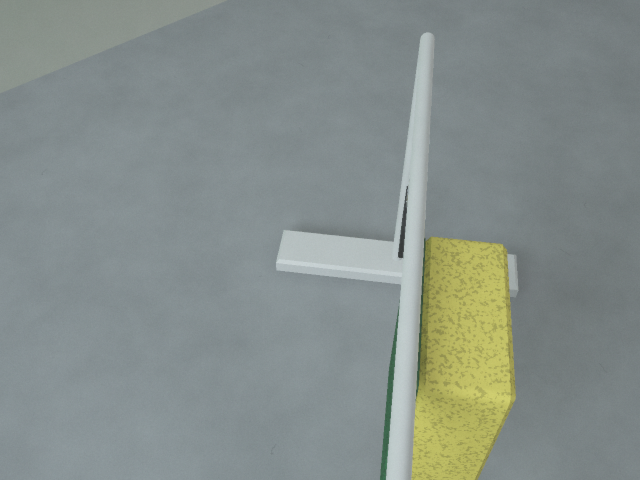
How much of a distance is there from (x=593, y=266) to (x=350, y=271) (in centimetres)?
16.9

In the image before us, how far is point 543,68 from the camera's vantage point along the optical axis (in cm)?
60.7

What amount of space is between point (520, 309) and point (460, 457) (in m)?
0.21

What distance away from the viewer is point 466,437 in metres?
0.23

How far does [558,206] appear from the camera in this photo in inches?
19.42

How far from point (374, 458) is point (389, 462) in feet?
0.64

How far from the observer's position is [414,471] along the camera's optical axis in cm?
25.5

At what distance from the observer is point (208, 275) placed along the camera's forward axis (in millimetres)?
451

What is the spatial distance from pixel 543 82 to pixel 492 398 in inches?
17.89

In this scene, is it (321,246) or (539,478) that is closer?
(539,478)

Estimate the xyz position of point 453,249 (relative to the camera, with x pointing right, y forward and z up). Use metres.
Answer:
(0.049, 0.245, -0.004)

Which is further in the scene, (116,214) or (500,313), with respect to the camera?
(116,214)

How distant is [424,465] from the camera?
249 millimetres

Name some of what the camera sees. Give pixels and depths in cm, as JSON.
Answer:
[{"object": "sponge", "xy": [459, 360], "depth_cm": 21.4}]

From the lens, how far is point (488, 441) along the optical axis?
22.8 cm

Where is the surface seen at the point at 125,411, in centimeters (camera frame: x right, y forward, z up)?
(-11.3, 38.6, -10.0)

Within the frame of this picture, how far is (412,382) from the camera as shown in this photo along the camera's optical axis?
19.7 centimetres

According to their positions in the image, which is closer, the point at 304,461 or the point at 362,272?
the point at 304,461
